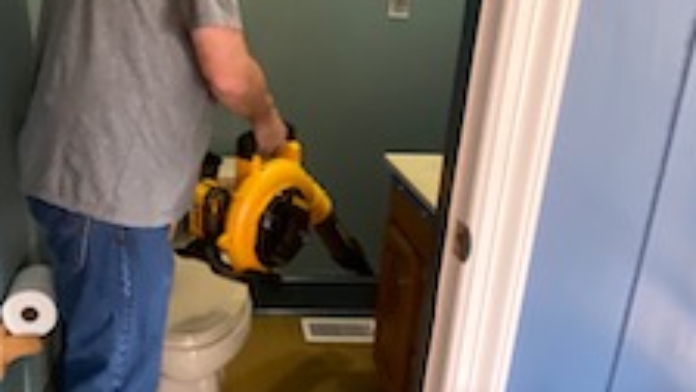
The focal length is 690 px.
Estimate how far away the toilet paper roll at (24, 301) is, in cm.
126.4
